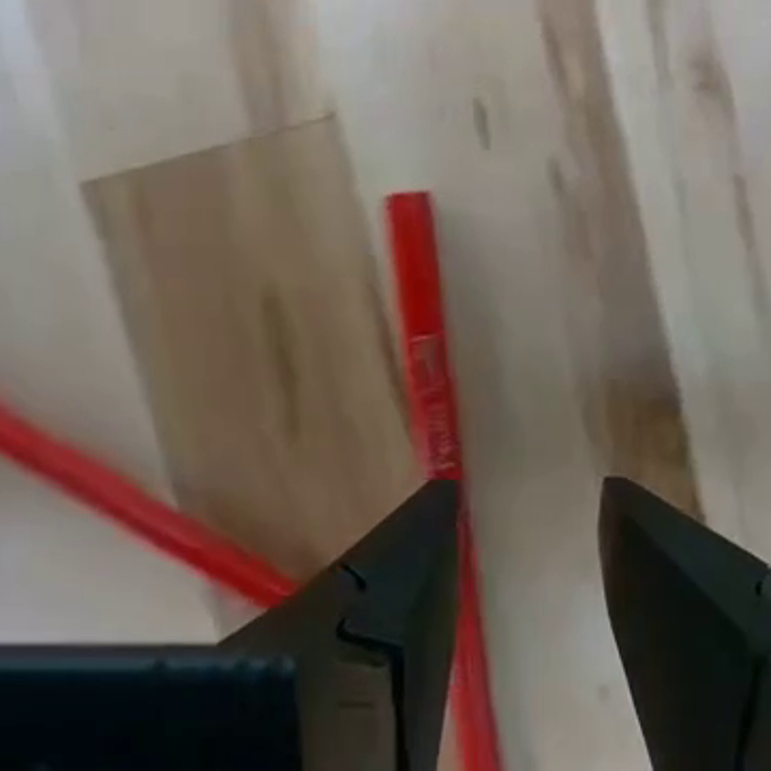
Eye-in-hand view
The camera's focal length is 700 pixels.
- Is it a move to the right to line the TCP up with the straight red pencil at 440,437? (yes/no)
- No
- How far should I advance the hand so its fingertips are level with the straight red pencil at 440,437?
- About 1.0 cm
